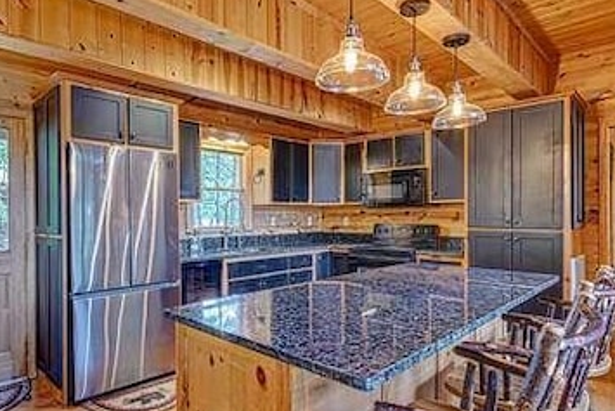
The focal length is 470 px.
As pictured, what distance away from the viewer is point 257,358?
1.42 metres

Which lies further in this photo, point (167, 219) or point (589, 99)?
point (589, 99)

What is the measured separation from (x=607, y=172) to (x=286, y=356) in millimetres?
4355

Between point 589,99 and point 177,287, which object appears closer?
point 177,287

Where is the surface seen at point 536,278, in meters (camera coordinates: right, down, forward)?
(1.28, 0.42, 2.83)

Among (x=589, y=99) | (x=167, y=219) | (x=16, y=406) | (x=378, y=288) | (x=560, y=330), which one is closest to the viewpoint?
(x=560, y=330)

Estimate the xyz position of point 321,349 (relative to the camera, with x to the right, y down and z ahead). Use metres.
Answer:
(0.03, 0.41, 1.33)

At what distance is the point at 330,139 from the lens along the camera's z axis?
5699 mm

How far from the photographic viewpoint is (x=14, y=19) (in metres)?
2.41

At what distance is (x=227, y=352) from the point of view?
1.52 m

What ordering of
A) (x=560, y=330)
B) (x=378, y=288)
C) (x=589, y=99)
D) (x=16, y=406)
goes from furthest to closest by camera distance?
1. (x=589, y=99)
2. (x=16, y=406)
3. (x=378, y=288)
4. (x=560, y=330)

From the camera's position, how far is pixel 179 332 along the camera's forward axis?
174cm

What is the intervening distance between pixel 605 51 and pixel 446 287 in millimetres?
3176

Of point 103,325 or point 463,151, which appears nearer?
point 103,325

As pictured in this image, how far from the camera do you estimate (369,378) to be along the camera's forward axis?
1.13 metres

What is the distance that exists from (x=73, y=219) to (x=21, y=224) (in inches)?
32.7

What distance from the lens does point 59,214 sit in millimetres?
3015

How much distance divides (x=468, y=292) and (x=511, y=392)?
0.47 m

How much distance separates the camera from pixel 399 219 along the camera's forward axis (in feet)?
18.8

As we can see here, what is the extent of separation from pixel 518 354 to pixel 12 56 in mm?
3583

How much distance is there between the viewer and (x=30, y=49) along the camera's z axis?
2.58m

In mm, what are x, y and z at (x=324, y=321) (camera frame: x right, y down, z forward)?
(53, 415, 1671)

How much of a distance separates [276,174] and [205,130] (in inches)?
38.0
